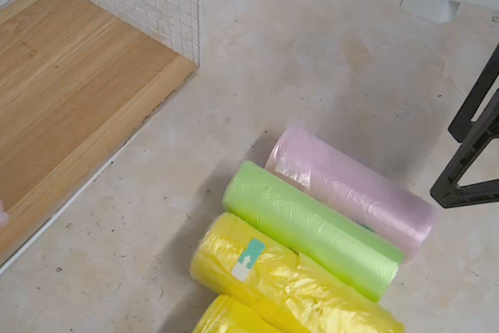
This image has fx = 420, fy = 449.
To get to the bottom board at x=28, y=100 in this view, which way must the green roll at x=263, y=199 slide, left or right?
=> left
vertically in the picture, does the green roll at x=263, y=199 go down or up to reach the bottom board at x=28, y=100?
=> up
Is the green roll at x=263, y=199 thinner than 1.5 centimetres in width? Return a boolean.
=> false
